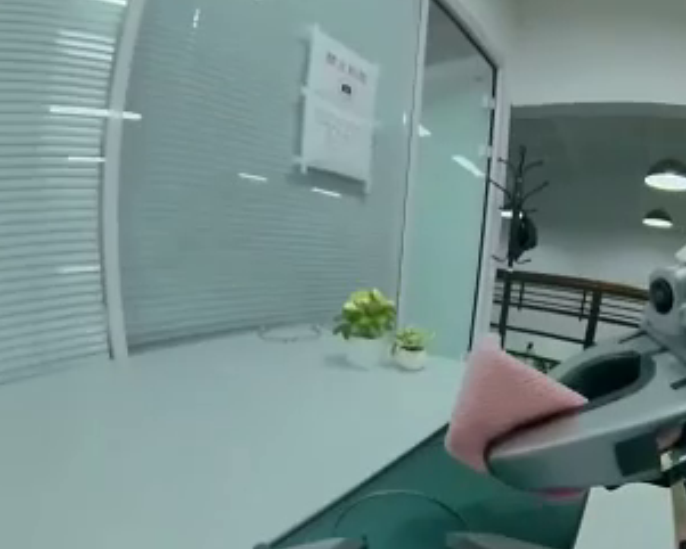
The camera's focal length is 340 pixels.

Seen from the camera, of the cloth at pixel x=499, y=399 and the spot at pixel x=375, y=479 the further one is the spot at pixel x=375, y=479.
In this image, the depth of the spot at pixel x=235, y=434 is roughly 0.398 m.
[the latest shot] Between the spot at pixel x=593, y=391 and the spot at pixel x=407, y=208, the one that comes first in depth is the spot at pixel x=593, y=391.
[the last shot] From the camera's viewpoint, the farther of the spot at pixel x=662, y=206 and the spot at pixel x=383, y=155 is the spot at pixel x=662, y=206.
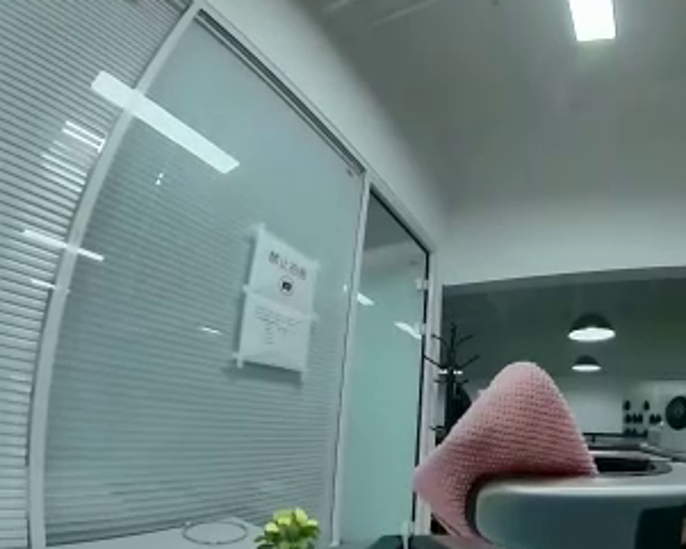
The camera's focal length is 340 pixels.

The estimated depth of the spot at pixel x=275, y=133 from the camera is 1.343 m.
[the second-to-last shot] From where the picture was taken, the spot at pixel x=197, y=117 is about 0.853 m away.
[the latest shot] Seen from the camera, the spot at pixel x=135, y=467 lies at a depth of 0.718 m.
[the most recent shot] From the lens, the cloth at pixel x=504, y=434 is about 0.105 m away.
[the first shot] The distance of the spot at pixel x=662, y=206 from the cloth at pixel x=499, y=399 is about 4.167 m.
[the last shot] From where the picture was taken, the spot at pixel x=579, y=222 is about 2.134 m away.
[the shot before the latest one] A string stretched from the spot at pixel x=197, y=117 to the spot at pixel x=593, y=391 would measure 0.976 m.
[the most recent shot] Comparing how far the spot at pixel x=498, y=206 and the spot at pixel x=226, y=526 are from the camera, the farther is the spot at pixel x=498, y=206.
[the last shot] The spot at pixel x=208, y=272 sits 1.026 m from the camera.
